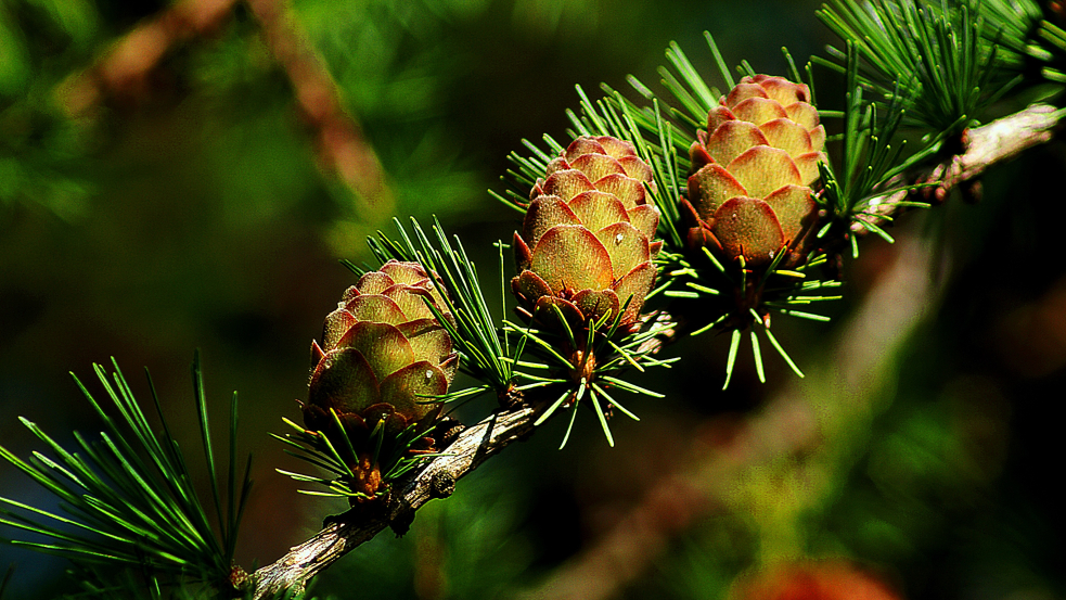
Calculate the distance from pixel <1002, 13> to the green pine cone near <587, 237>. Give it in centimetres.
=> About 10.2 cm, straight-line.
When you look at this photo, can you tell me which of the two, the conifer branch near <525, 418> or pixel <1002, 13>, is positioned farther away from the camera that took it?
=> Probably pixel <1002, 13>.
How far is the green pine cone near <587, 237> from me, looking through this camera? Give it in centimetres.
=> Depth: 14.1 cm.
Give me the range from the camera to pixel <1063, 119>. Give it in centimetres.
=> 18.0 cm.
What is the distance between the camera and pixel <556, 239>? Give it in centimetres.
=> The depth is 14.3 cm.
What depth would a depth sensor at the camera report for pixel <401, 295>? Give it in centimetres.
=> Its depth is about 14.2 cm.
